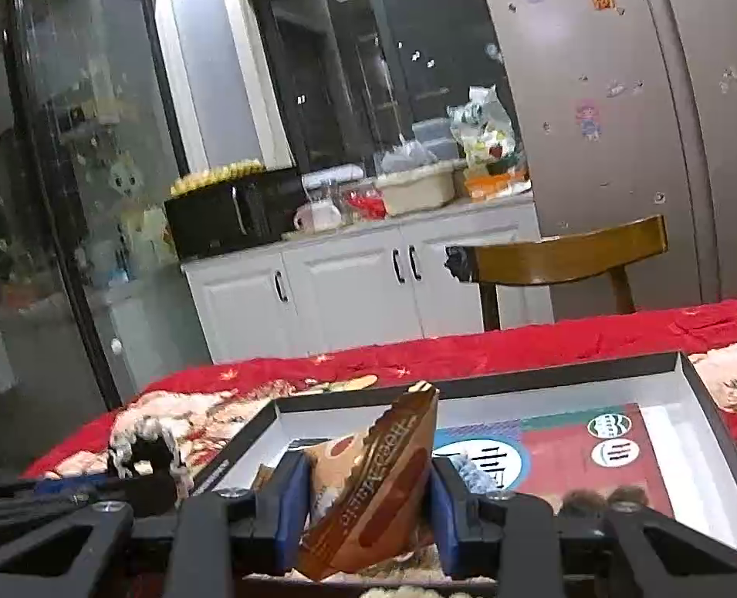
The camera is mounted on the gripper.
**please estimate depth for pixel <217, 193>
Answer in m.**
2.060 m from the camera.

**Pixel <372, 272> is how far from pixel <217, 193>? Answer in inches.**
The distance is about 25.9 in.

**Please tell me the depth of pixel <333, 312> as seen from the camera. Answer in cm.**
It's about 201.5 cm away.

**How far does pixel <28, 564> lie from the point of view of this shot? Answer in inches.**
2.7 in, roughly.

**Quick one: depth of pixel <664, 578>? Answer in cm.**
6.0 cm or so.

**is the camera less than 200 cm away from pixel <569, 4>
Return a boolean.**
True

